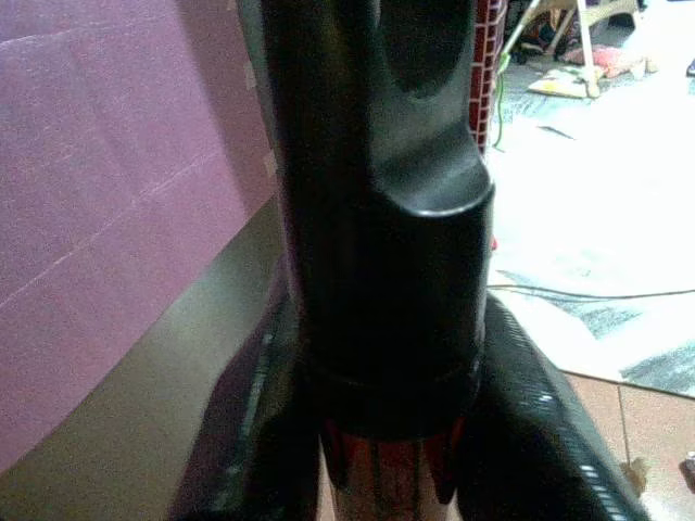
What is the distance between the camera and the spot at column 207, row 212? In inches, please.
Its depth is about 23.4 inches.
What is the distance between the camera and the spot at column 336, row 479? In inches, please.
Its depth is about 2.7 inches.
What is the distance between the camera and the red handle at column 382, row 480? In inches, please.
Its depth is about 2.6 inches.
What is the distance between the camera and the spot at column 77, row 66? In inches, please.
Its depth is about 15.9 inches.
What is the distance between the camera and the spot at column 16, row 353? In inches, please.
Its depth is about 15.0 inches.
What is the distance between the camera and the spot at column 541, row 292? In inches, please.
Its depth is about 43.3 inches.
